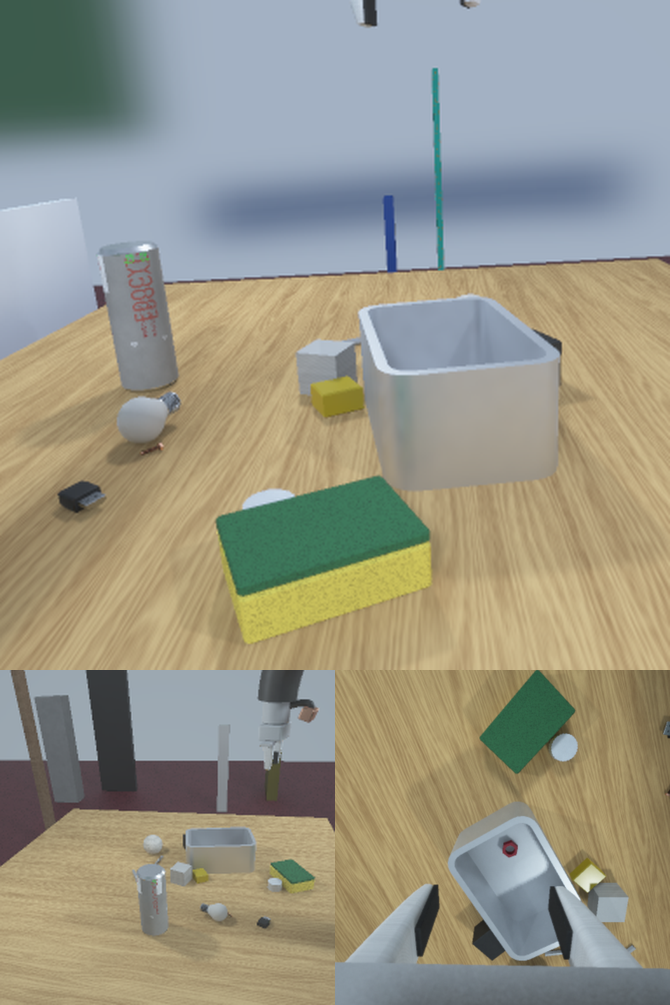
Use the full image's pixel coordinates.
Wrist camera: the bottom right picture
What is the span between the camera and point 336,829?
370 mm

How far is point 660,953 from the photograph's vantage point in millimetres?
442

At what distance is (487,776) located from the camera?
0.349m

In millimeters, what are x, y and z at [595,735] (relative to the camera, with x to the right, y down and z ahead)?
(110, -121, 336)

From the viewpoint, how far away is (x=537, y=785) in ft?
1.160

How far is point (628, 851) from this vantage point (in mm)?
385

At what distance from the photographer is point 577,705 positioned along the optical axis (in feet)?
1.064

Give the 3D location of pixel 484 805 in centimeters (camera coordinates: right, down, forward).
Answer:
(-2.4, -4.2, 36.1)

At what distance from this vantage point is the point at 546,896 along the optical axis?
0.403m

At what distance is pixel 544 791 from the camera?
35.7cm

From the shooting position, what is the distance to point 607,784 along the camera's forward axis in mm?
355

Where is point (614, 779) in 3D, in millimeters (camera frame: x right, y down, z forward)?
(140, -72, 353)
